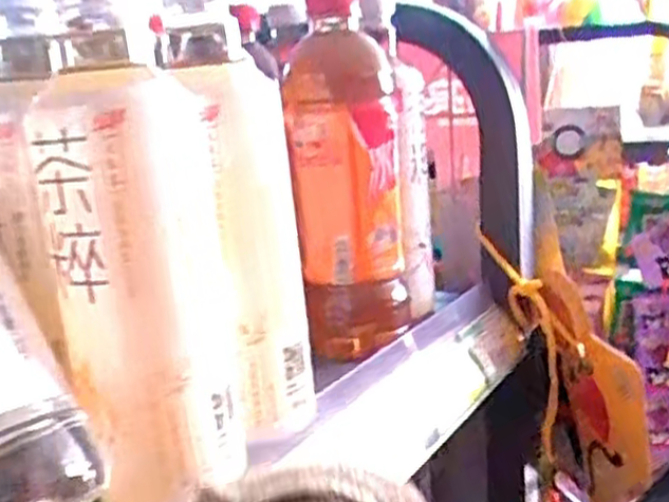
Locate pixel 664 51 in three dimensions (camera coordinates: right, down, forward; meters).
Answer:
(0.742, -0.449, 1.812)

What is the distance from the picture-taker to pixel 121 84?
11.23 inches

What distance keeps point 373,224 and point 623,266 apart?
4.070 feet

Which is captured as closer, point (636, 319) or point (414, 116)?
point (414, 116)

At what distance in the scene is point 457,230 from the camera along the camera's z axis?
0.61 m

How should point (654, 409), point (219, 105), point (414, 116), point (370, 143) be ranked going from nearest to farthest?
point (219, 105) → point (370, 143) → point (414, 116) → point (654, 409)

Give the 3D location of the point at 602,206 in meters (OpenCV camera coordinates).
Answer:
(0.528, -0.087, 1.579)

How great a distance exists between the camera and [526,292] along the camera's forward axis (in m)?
0.56

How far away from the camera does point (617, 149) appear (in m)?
1.63

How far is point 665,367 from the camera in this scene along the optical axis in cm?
149.2

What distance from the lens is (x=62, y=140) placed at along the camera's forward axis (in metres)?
0.28

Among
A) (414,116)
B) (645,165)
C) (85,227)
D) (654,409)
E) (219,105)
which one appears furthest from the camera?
(645,165)

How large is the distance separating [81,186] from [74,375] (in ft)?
0.25

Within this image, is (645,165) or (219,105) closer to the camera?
(219,105)

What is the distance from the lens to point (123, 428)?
30.3cm

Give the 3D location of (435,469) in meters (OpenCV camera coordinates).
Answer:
(0.073, 0.158, 0.579)

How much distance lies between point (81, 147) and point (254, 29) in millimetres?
279

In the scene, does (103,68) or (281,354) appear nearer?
(103,68)

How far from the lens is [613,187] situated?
1601 millimetres

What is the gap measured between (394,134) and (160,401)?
8.93 inches

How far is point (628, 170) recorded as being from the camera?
162.2 centimetres

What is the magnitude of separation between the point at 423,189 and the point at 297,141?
11.5 centimetres

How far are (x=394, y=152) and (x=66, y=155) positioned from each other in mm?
224
